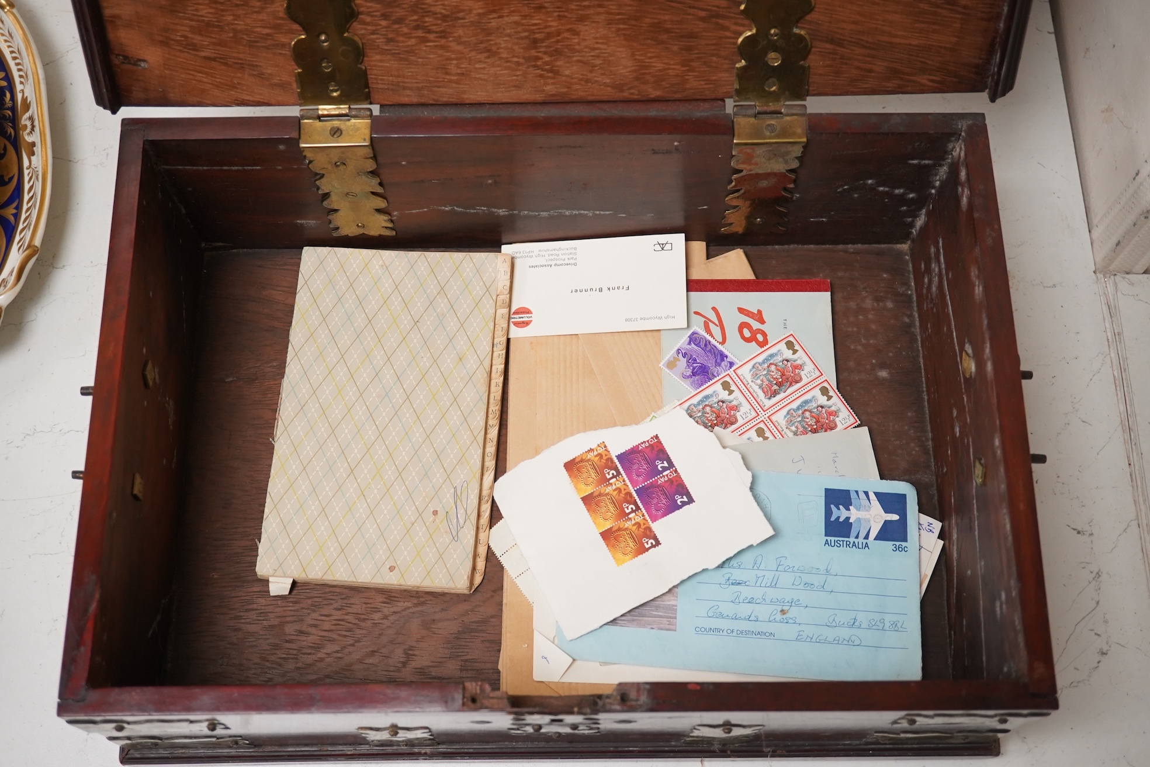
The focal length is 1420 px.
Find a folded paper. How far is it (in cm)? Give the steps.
Location: (796, 592)
Endpoints: (575, 658), (917, 548)
Size in pixels = sqrt((917 - 575)**2 + (658 - 548)**2) = 359 px
Real size ~ 16.4 cm
Depth = focal length * real size / size in pixels = 1420 * 16.4 / 359 = 64.9 cm
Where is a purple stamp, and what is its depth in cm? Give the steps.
Location: (698, 360)
Endpoints: (662, 365), (737, 360)
Size in pixels = sqrt((737 - 662)**2 + (365 - 360)**2) = 75 px
Real size ~ 3.7 cm
Depth = focal length * real size / size in pixels = 1420 * 3.7 / 75 = 70.1 cm
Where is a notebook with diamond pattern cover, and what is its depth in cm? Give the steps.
Location: (390, 420)
Endpoints: (362, 582), (414, 254)
Size in pixels = sqrt((414 - 362)**2 + (582 - 254)**2) = 332 px
Real size ~ 16.0 cm
Depth = focal length * real size / size in pixels = 1420 * 16.0 / 332 = 68.4 cm
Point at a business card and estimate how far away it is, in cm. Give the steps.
Location: (599, 285)
Endpoints: (512, 292), (684, 279)
Size in pixels = sqrt((684 - 512)**2 + (292 - 279)**2) = 172 px
Real size ~ 8.6 cm
Depth = focal length * real size / size in pixels = 1420 * 8.6 / 172 = 71.0 cm
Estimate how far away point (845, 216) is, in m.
0.702
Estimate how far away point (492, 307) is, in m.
0.699
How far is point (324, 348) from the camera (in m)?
0.693
